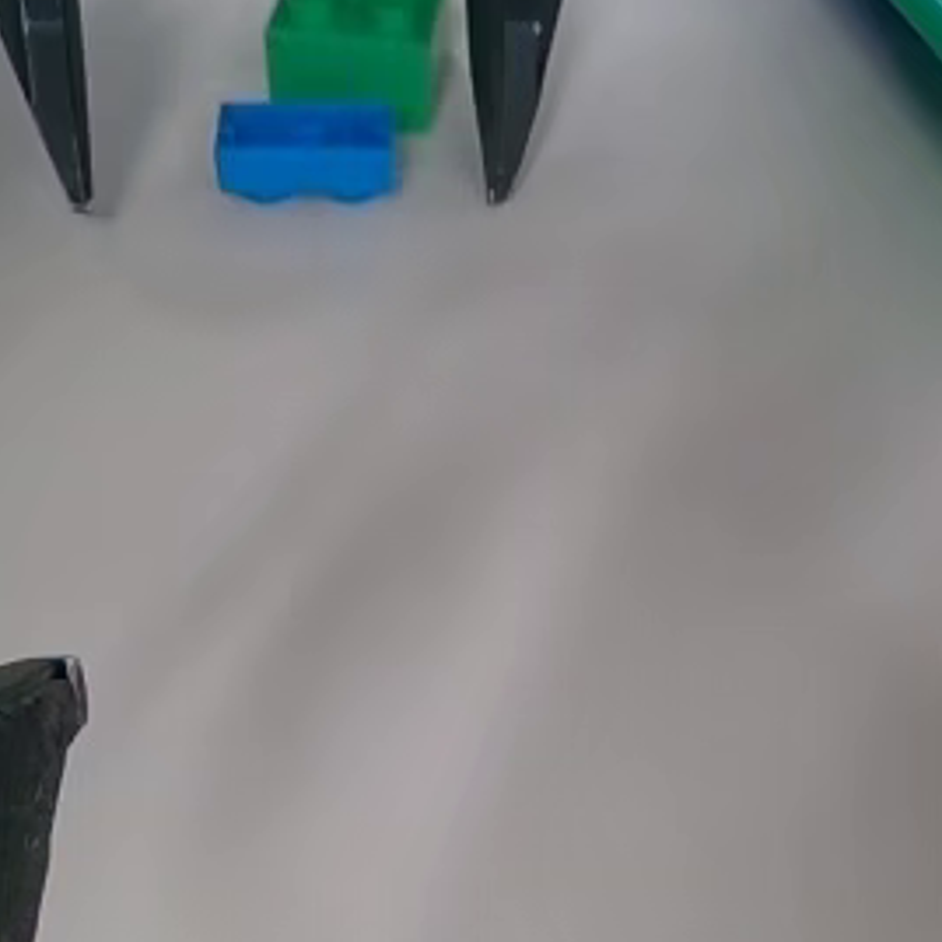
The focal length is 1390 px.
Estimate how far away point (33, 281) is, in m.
0.247
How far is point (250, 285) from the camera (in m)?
0.248
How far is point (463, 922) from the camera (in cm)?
17.4
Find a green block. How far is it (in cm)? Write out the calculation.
Position in the image: (355, 22)
Edge pixels: (271, 26), (435, 42)
Size in the image = √((435 − 271)² + (42 − 26)²) = 165 px
Real size ≈ 3.1 cm
Depth = focal length × real size / size in the image = 1390 × 3.1 / 165 = 26.1 cm
